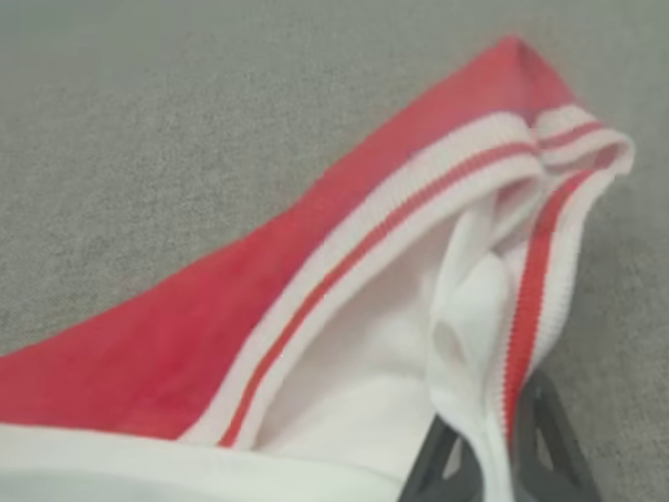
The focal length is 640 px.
Out of the point at 647,260 and the point at 353,104, which one is the farther away?
Answer:
The point at 353,104
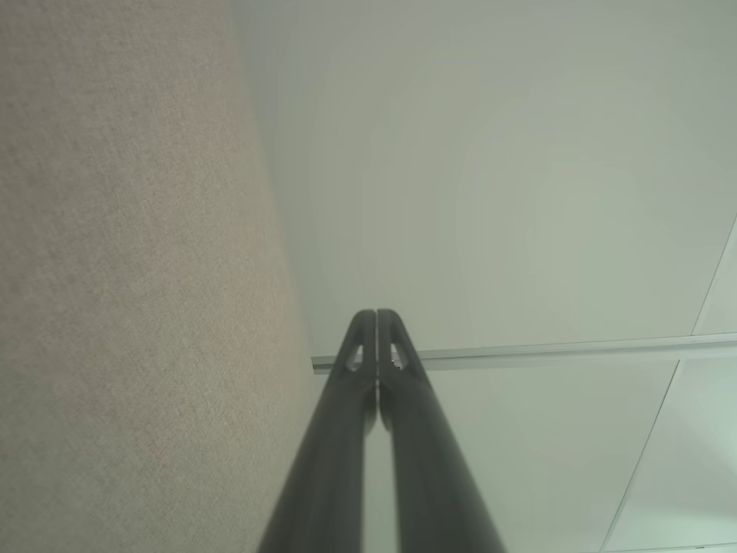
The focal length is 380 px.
Out of the point at 658,249 and the point at 120,41, which one is the farther away?
Answer:
The point at 658,249
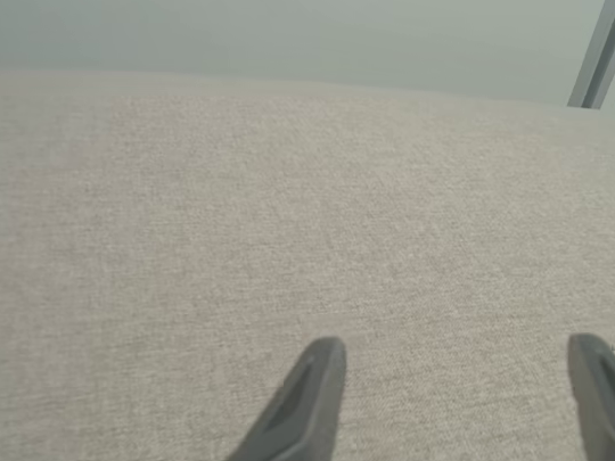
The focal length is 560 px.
Out of the point at 518,444 and the point at 301,108, which one is the farther away?
Answer:
The point at 301,108
